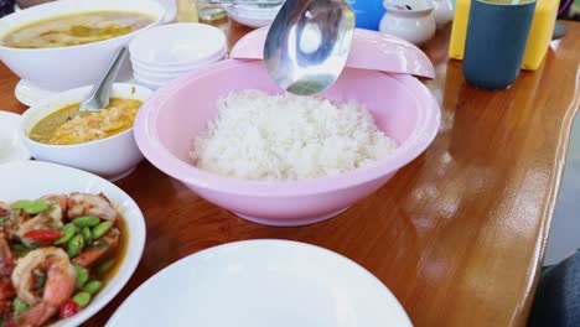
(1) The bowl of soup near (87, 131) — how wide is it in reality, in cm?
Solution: 11.0 centimeters
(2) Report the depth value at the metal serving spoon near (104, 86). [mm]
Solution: 783 millimeters
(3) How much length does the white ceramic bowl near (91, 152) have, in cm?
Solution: 11.2 centimeters
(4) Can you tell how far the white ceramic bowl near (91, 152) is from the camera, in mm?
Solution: 693 millimeters
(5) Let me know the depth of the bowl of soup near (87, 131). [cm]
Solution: 72.7 centimeters
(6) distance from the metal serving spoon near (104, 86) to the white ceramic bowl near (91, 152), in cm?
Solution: 11.6 centimeters
